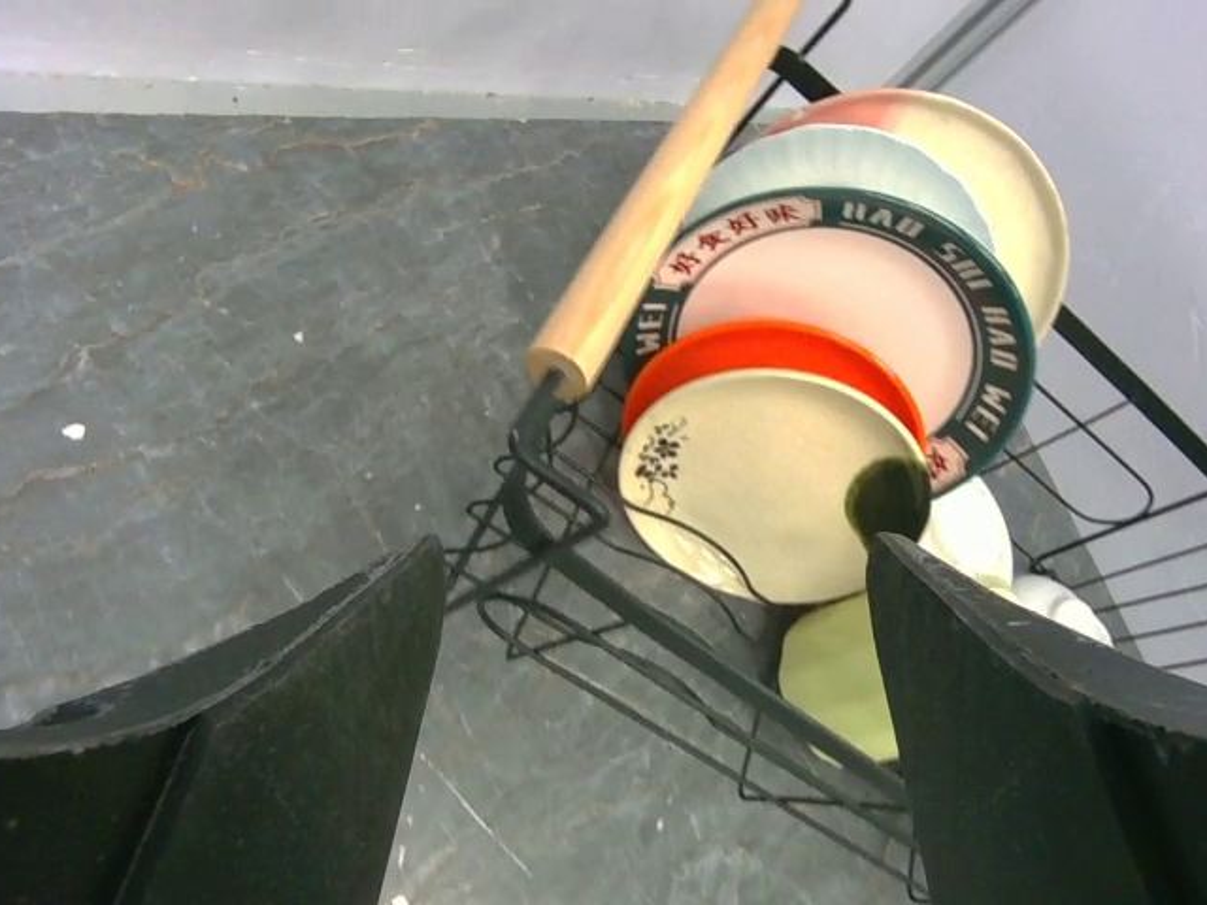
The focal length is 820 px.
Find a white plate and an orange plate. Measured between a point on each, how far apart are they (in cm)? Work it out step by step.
White plate: at (751, 447), depth ~ 39.2 cm
Orange plate: at (740, 344), depth ~ 37.4 cm
Difference in the image plane ~ 4.8 cm
Depth difference = 39.2 - 37.4 = 1.8 cm
Distance = sqrt(difference in the image plane**2 + depth difference**2) = sqrt(4.8**2 + 1.8**2) = 5.1 cm
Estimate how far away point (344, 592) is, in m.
0.11
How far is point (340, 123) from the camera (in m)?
0.43
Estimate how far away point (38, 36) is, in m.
0.35
